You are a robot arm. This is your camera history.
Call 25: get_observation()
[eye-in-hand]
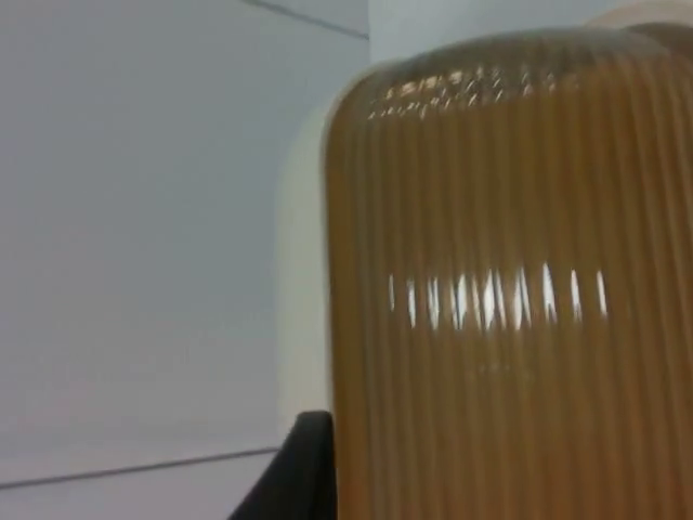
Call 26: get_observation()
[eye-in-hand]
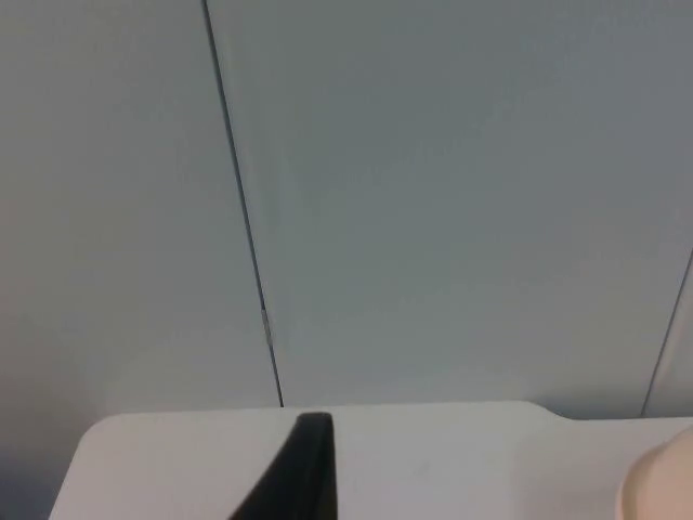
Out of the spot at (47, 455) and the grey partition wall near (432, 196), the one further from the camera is the spot at (47, 455).
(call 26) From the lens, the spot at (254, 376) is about 706 millimetres away.
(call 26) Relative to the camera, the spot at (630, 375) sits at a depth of 703 millimetres.
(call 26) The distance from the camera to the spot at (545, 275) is 616 millimetres.
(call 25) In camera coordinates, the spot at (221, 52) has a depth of 581 millimetres.
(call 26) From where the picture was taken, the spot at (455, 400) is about 733 millimetres away.
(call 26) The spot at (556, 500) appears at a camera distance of 637 millimetres.
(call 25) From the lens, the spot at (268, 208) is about 591 millimetres away.
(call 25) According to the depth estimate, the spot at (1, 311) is 452 millimetres from the camera.
